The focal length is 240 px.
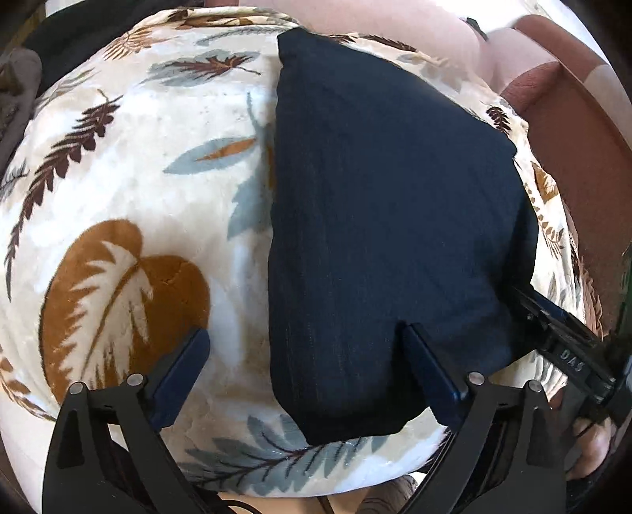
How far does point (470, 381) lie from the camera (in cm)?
7.1

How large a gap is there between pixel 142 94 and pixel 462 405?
298 mm

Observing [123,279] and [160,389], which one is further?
[123,279]

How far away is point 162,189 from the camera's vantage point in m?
0.122

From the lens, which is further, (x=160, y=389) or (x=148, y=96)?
(x=148, y=96)

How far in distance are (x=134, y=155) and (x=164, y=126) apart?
3.4 cm

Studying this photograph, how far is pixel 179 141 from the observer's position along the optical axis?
13.6 cm

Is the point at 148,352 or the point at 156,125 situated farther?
the point at 156,125

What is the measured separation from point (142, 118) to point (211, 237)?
12.7cm

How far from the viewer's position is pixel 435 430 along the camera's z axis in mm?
133

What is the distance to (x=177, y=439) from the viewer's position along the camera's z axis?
0.084m

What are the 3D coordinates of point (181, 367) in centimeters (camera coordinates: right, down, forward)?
(-5.2, 4.4, 8.2)

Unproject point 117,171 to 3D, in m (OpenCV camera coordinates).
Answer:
(-0.125, -0.058, 0.114)

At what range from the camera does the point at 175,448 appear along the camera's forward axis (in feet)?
0.269

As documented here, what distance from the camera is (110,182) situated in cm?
11.1

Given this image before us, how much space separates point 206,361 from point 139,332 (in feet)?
0.121

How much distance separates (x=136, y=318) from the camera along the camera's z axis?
9.5 cm

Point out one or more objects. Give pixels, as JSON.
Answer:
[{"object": "dark navy garment", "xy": [395, 198]}]
